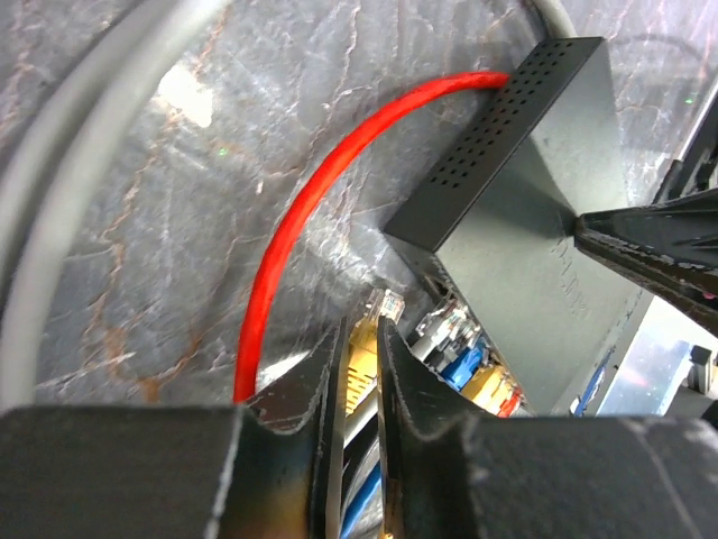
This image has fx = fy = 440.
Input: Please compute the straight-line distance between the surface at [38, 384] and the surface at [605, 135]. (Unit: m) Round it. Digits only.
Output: 0.20
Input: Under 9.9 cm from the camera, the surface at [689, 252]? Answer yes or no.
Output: No.
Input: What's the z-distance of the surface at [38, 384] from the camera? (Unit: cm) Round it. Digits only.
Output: 10
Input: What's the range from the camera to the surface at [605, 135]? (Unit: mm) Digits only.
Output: 171
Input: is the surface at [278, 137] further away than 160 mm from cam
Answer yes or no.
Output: No.
